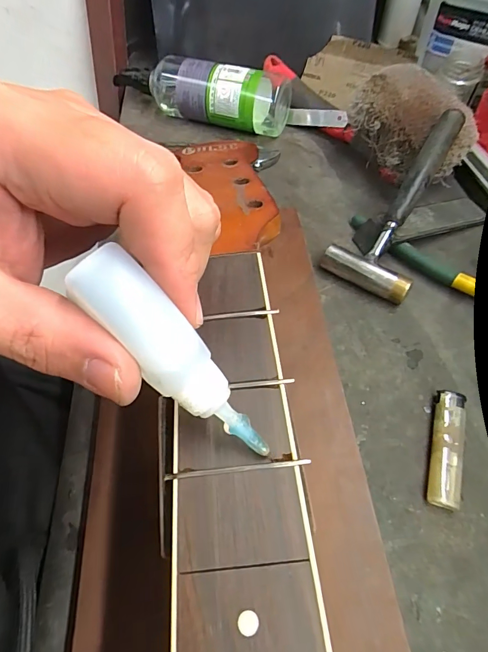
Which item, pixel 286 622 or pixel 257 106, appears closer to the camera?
pixel 286 622

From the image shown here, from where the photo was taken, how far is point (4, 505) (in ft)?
0.785

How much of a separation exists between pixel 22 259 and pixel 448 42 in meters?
0.583

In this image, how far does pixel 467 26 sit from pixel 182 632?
2.091ft

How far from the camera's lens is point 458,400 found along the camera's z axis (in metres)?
0.275

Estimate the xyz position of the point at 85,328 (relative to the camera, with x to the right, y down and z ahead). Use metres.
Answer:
(-0.047, 0.001, 0.111)

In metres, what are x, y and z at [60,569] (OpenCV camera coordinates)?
(-0.113, 0.150, 0.235)

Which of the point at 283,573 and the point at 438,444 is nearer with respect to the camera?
the point at 283,573

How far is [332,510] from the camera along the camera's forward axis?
227 mm

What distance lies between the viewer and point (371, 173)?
41.6 cm

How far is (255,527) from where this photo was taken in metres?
0.130

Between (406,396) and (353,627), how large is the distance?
153 millimetres

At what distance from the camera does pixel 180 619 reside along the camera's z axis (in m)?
0.119

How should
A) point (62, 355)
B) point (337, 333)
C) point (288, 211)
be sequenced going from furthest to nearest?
point (288, 211)
point (337, 333)
point (62, 355)

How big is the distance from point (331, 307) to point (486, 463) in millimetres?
161

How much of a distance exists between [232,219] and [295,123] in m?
0.323

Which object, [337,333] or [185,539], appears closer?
[185,539]

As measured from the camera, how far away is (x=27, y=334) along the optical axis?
11.1 cm

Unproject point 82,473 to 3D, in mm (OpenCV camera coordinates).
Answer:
(-113, 103, 266)

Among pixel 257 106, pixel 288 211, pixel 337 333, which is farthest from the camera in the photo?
pixel 257 106

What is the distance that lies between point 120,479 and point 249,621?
14.2 centimetres

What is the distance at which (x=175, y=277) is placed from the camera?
11.5 cm

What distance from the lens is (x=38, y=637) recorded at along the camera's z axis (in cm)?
21.8
